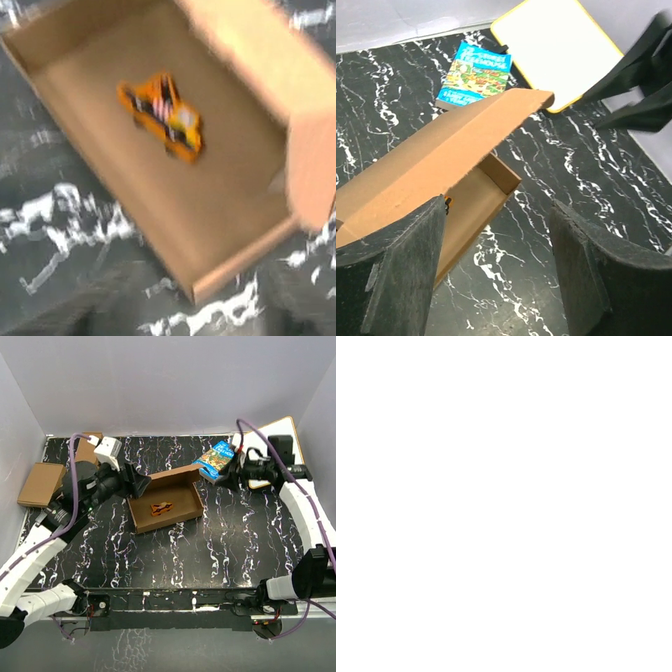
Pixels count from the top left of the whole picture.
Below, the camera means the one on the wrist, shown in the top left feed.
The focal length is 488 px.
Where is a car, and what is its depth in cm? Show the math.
Pixel: (164, 119)
Edge pixels: (143, 84), (197, 159)
Size in pixels = sqrt((197 - 143)**2 + (159 - 84)**2) = 92 px
True size ~ 8.1 cm
Distance = focal length * true size / size in pixels = 488 * 8.1 / 92 = 43.0 cm
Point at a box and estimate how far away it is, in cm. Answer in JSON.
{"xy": [200, 162], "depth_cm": 41.5}
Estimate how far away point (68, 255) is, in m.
0.39
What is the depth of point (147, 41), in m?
0.45
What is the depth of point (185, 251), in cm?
39.1
